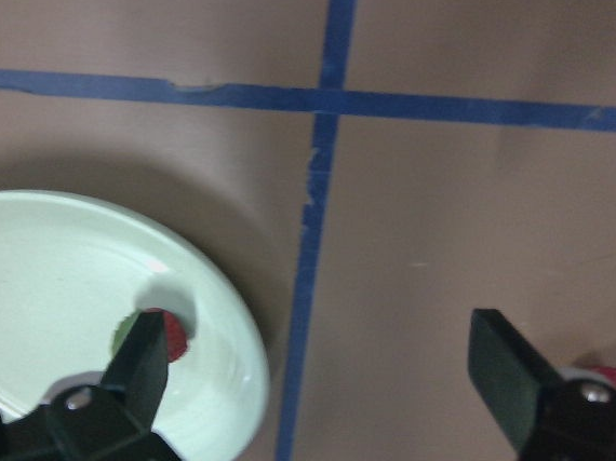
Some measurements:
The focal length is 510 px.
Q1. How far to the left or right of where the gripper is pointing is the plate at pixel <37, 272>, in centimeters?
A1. 13 cm to the left

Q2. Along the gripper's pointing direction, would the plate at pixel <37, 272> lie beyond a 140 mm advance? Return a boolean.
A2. false

